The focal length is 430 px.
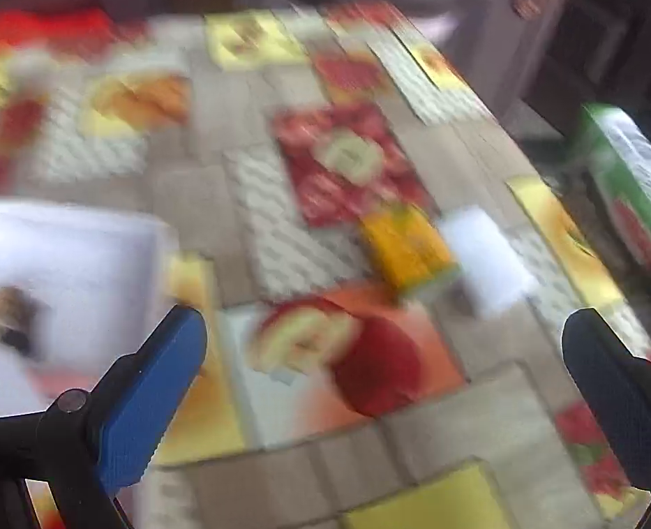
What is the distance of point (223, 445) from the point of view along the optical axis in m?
0.261

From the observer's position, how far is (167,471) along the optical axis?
245mm

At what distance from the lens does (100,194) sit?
0.358m

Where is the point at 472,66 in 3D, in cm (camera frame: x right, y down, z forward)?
(37.1, -50.1, 96.7)

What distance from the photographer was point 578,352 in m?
0.095

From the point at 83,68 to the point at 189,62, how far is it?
0.147 metres

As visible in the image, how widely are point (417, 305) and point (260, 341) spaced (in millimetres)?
125

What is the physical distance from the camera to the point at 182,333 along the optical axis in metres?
0.106

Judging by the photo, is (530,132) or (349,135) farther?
(530,132)

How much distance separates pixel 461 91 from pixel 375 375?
36.8cm

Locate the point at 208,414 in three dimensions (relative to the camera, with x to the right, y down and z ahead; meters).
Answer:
(-0.080, 0.102, 0.271)

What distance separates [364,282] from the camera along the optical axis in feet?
1.121

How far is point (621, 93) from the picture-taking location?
1364 millimetres

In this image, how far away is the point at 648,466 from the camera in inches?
2.38

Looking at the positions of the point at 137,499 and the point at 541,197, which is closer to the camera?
the point at 137,499

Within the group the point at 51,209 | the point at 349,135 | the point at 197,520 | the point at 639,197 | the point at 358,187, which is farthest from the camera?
the point at 639,197

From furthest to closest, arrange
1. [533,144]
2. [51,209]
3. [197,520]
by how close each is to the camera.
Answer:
[533,144]
[51,209]
[197,520]

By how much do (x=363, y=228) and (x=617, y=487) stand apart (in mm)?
303

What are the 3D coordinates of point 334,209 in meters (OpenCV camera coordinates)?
(0.008, -0.048, 0.379)

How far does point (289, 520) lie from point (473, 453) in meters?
0.132

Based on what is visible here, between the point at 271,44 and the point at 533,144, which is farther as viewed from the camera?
the point at 533,144

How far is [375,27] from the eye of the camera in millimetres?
549

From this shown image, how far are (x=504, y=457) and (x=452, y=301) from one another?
0.133 metres
